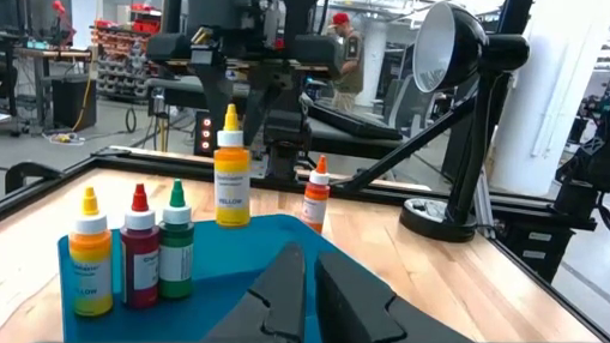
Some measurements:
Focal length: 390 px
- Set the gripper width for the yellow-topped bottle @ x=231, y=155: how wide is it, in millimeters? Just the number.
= 33
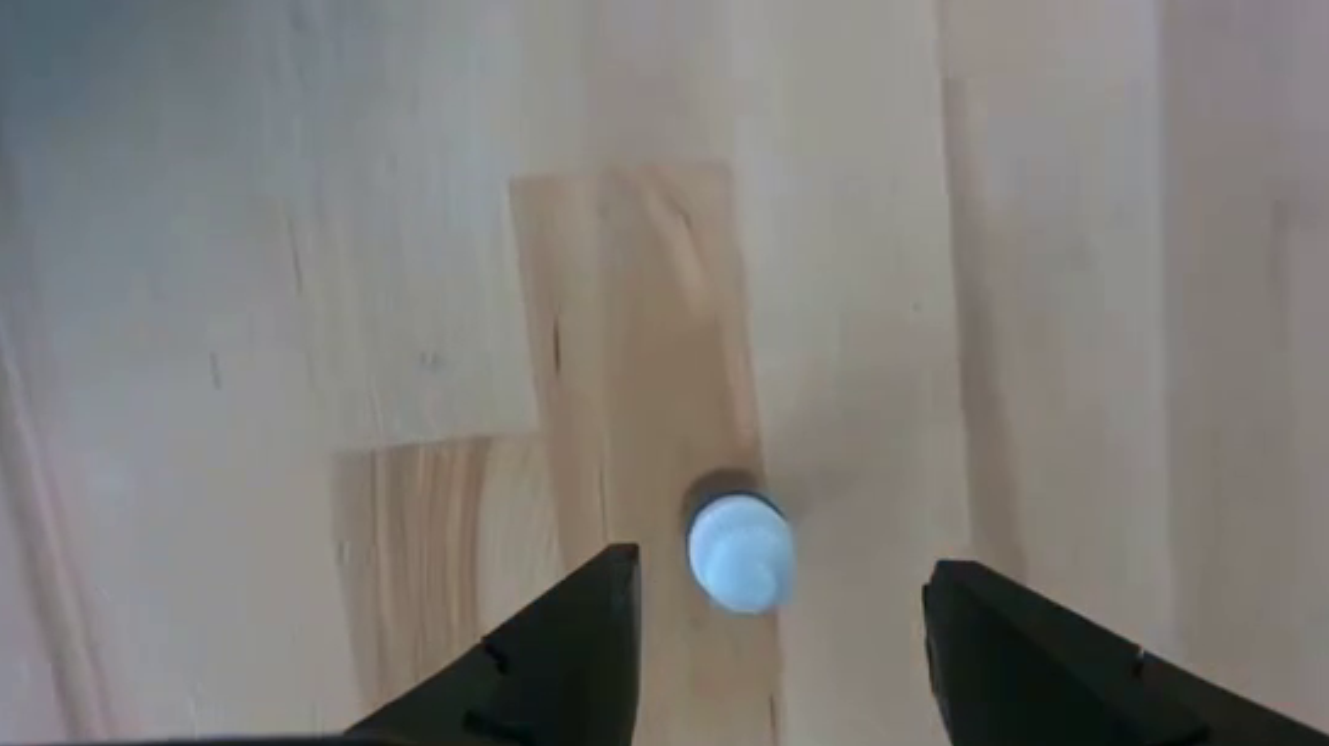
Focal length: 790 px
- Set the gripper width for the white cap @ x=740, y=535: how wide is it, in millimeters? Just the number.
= 18
